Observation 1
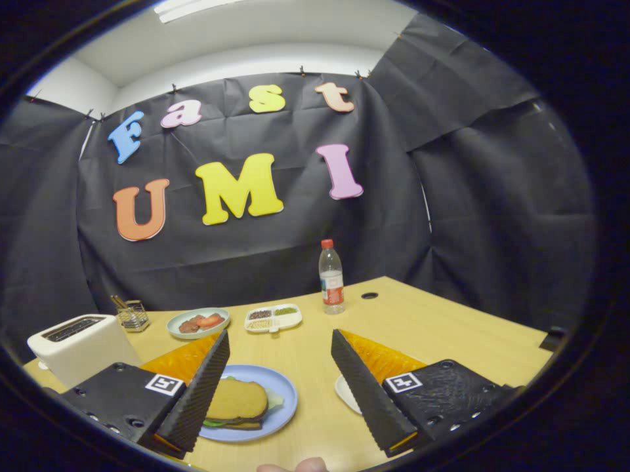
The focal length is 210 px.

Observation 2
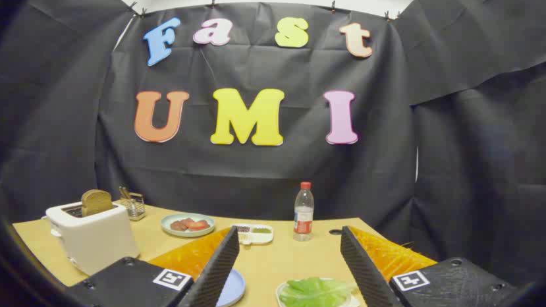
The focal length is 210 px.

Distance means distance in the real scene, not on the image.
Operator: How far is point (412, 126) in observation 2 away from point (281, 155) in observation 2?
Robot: Approx. 754 mm
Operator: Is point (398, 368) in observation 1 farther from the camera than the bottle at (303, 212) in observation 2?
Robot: No
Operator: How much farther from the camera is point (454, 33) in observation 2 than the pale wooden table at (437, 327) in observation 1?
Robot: 177 mm
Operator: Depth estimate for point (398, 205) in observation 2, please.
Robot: Approx. 997 mm
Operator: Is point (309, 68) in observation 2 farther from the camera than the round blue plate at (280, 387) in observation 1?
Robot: Yes
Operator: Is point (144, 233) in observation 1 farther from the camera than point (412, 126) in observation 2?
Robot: No
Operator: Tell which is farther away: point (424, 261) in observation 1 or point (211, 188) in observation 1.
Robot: Point (424, 261) in observation 1
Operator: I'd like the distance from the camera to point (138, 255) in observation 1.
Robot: Approx. 716 mm
